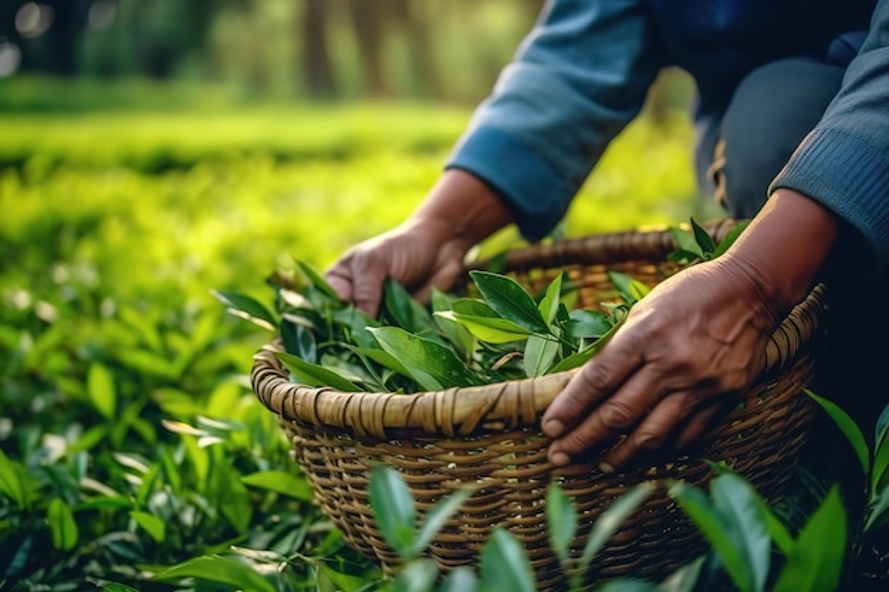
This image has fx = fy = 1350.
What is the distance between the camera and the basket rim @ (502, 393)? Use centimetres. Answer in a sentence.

Relative to the camera, the basket rim @ (502, 393) sits at a depth of 83.6 centimetres.

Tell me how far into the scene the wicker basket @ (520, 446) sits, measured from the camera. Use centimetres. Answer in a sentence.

Seen from the camera, the wicker basket @ (520, 446) lies at a depth of 86.1 centimetres.

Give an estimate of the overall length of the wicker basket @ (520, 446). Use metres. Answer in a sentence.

Lengthwise, the wicker basket @ (520, 446) comes in at around 0.344 metres.

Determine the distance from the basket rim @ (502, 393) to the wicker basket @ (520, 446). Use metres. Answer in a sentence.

The distance separating the basket rim @ (502, 393) and the wicker basket @ (520, 446) is roughly 0.045 metres.

